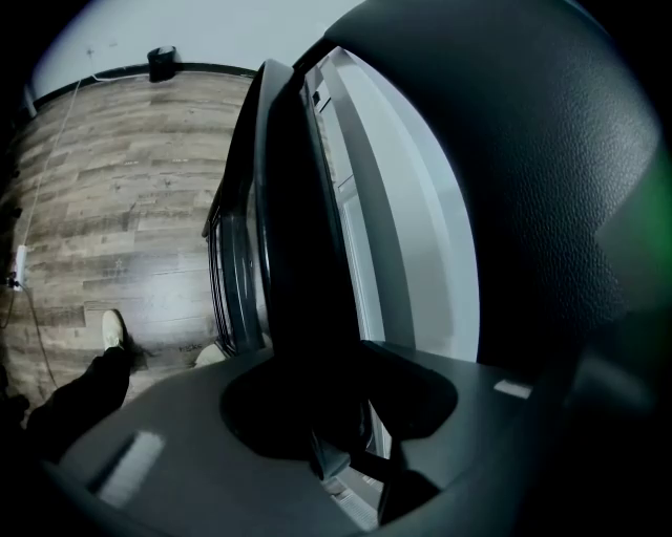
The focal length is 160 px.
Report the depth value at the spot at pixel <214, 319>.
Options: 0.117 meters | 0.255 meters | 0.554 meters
0.554 meters
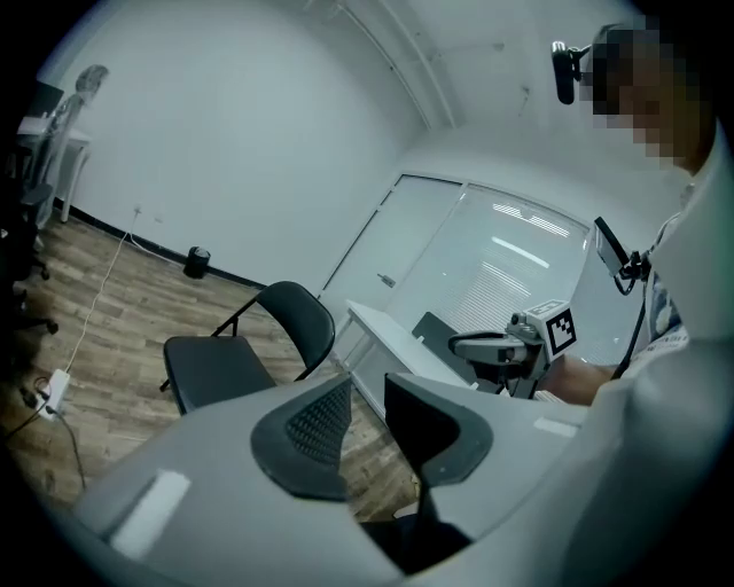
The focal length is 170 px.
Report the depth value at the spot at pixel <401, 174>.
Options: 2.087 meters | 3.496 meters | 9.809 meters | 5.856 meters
2.087 meters
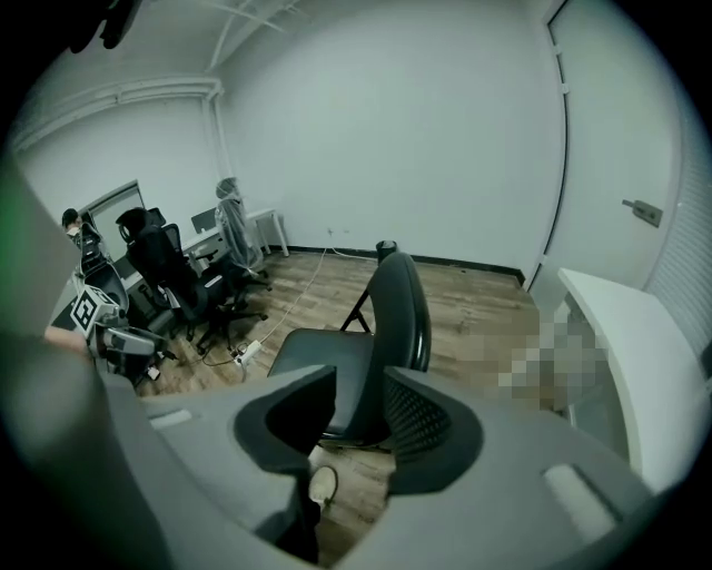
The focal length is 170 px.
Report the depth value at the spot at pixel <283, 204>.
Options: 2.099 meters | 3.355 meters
2.099 meters
